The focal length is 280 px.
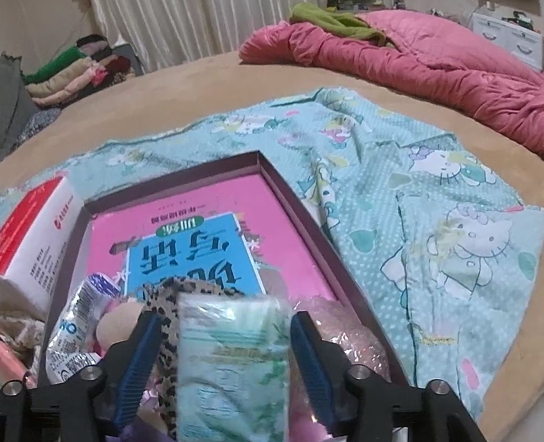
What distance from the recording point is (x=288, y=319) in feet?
0.387

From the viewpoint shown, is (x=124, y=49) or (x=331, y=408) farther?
(x=124, y=49)

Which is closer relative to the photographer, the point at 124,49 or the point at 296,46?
the point at 296,46

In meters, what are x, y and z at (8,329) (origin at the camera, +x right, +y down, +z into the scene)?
(-0.216, 0.088, 0.146)

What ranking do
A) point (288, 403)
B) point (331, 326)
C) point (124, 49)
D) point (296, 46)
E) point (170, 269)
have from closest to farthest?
1. point (288, 403)
2. point (331, 326)
3. point (170, 269)
4. point (296, 46)
5. point (124, 49)

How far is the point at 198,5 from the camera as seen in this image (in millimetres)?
2059

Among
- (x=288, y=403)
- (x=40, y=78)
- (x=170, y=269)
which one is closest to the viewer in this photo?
(x=288, y=403)

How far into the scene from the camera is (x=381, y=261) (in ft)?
0.712

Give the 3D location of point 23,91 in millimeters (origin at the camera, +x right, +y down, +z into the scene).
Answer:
(-1475, -864, 1112)

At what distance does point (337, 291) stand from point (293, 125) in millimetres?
319

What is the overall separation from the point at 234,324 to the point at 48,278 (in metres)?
0.191

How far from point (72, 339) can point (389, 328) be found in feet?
0.698

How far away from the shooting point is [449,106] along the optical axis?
495mm

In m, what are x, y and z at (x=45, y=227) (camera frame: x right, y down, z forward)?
(-0.212, 0.002, 0.207)

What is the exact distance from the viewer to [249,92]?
66.2 centimetres

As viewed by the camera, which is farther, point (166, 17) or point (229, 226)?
point (166, 17)

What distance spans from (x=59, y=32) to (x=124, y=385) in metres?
3.029

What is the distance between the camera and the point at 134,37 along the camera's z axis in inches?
79.19

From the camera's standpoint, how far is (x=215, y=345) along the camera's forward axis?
11.0cm

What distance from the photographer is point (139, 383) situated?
7.3cm

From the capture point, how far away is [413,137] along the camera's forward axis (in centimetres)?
36.0

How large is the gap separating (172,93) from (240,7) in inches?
86.91

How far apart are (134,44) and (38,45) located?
0.973 m
